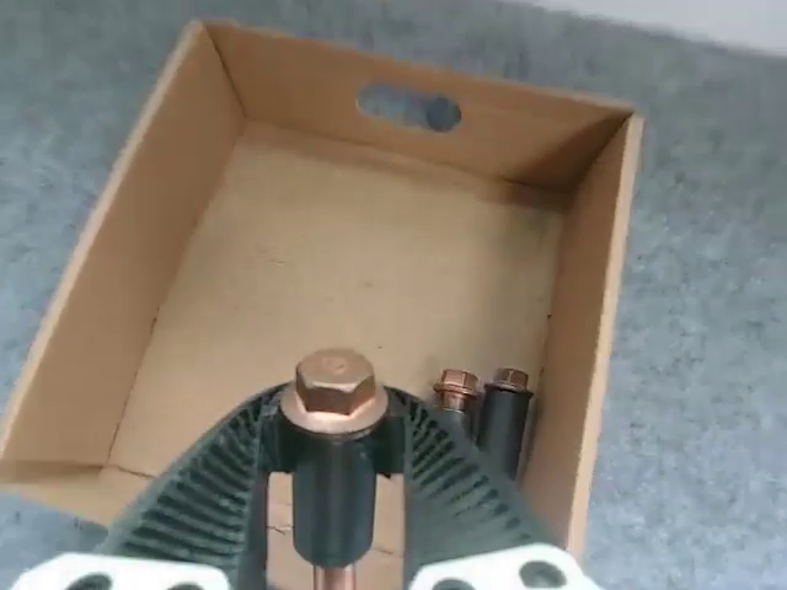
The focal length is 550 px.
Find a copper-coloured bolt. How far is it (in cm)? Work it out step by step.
Position in the image: (512, 380)
Opposite edges: (493, 376), (527, 382)
Size in the image = sqrt((527 - 493)^2 + (382 - 376)^2) = 35 px
Physical size: about 1.4 cm
Depth = focal length * physical size / size in the image = 550 * 1.4 / 35 = 22.0 cm
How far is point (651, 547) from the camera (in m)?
0.23
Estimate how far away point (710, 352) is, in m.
0.25
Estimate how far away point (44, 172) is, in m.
0.30
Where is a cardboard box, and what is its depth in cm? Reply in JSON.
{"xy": [274, 221], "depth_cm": 28.0}
